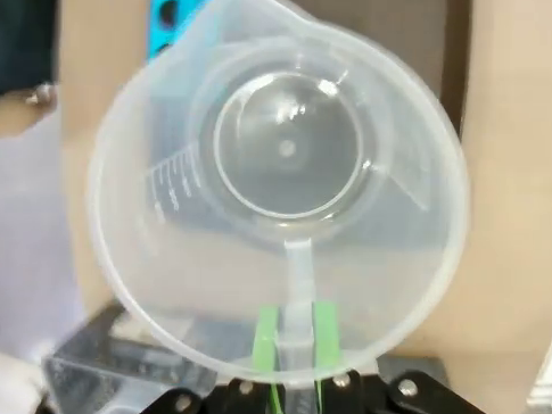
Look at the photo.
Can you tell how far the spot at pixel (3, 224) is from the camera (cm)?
About 159.8 cm.
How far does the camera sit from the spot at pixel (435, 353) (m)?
About 0.435 m.
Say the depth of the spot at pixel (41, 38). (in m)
About 0.445 m.
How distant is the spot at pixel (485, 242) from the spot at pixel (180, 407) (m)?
About 0.376 m.
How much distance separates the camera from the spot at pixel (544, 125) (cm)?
About 34.2 cm.
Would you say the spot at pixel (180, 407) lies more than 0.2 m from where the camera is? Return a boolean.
False
